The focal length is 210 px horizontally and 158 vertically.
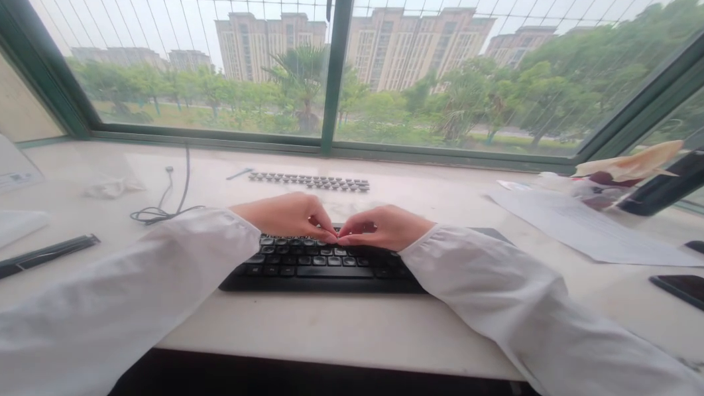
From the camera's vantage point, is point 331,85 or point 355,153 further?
point 355,153

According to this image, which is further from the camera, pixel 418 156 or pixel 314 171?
pixel 418 156

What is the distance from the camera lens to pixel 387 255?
0.278 metres

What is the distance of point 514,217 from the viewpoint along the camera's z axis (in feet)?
1.594

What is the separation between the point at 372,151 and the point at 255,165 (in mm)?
435

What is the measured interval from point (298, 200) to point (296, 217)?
2.6 cm

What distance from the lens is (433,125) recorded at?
5447mm

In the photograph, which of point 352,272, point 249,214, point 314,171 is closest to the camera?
point 249,214

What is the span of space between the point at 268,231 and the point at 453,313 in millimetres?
233

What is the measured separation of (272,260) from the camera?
0.771 ft

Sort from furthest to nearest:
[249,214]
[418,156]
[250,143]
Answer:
[418,156], [250,143], [249,214]

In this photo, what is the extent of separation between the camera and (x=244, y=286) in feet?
0.668

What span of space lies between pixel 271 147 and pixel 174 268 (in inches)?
27.72

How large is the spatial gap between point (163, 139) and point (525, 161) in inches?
53.77

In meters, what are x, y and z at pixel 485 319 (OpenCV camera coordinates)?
(0.118, 0.144, 0.190)

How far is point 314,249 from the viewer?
0.268 metres

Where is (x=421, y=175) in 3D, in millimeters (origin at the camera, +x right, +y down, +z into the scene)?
(212, -87, 696)

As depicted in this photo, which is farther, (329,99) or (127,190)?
(329,99)

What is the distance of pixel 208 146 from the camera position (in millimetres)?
715

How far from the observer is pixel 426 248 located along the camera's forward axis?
225mm

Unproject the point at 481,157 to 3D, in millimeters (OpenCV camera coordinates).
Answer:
(486, -197, 897)

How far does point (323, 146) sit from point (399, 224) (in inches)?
23.79

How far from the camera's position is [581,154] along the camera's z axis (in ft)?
2.926
